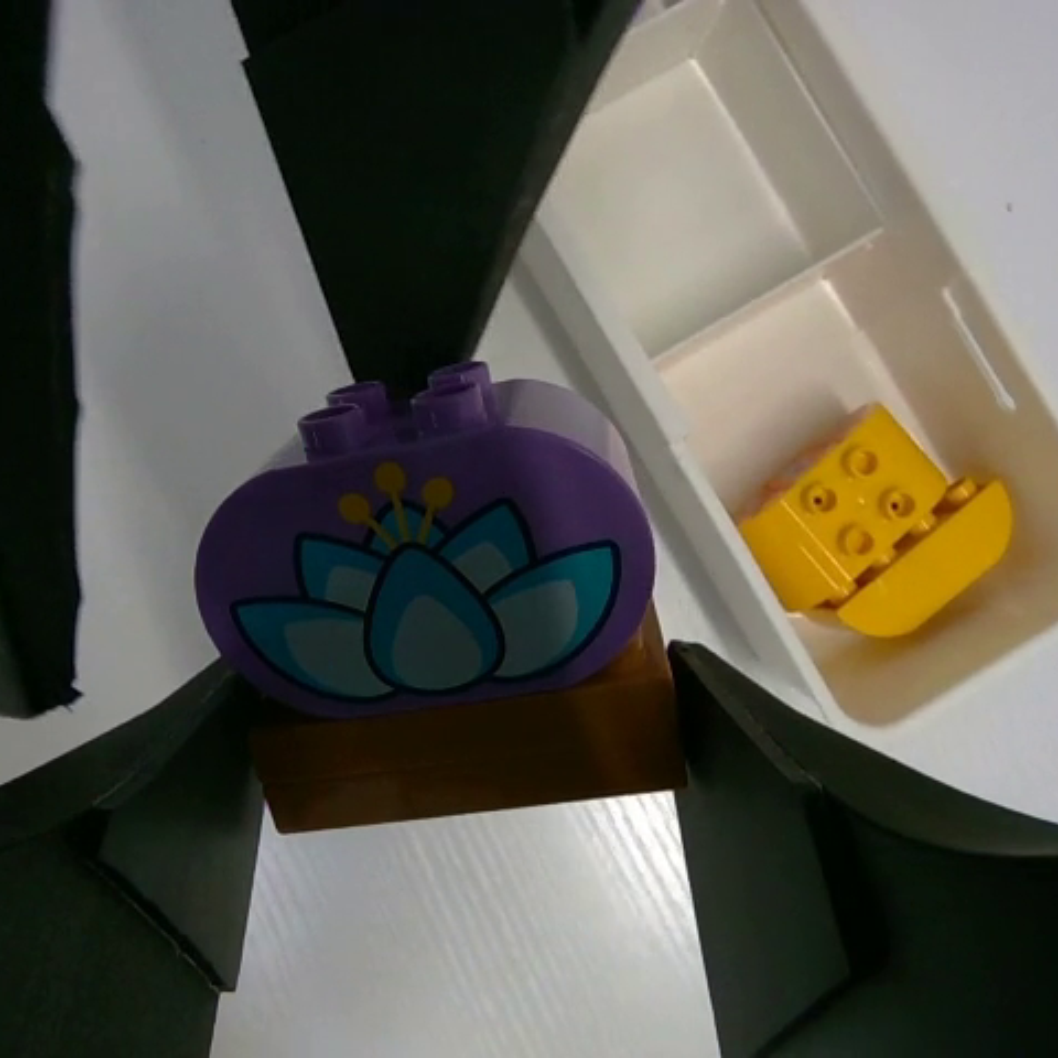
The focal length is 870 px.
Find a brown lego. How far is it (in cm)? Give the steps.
Pixel: (594, 739)
Edge pixels: (266, 788), (672, 697)
Span in pixels = sqrt((672 - 266)^2 + (788 - 697)^2) = 416 px
Physical span: about 6.1 cm
Depth = focal length * physical span / span in pixels = 870 * 6.1 / 416 = 12.8 cm
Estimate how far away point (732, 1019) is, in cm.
10.9
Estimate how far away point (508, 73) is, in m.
0.110
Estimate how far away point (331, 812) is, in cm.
13.1
